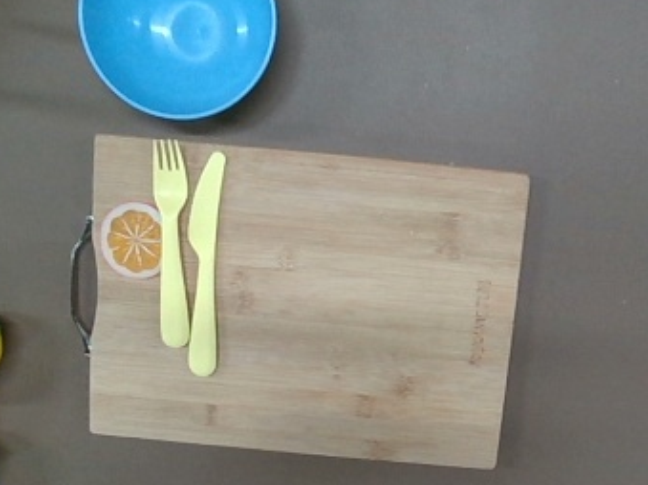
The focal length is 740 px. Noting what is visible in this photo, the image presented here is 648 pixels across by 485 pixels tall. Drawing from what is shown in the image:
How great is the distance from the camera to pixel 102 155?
586mm

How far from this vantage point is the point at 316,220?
57.1 cm

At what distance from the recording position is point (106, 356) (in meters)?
0.601

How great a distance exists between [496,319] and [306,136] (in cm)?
20.3

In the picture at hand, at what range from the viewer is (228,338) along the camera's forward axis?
589 millimetres

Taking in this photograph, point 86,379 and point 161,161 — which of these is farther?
point 86,379

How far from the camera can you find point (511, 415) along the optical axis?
58.5cm

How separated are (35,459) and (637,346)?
50.4 cm

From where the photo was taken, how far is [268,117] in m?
0.582

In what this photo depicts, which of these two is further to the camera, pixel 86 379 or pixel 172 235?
pixel 86 379

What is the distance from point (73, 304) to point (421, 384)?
0.284m

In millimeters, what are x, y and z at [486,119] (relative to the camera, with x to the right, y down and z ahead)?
(125, -94, 563)

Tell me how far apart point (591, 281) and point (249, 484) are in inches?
12.84

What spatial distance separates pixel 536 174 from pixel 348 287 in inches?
6.66

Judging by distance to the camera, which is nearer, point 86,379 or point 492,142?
point 492,142

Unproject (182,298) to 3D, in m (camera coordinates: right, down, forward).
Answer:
(-0.107, 0.044, 0.585)

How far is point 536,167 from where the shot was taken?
56.3 centimetres

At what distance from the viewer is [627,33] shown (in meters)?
0.545

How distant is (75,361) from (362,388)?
0.767 feet

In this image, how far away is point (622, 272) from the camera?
563 mm

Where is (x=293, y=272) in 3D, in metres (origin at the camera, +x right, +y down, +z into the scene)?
(-0.022, 0.023, 0.577)
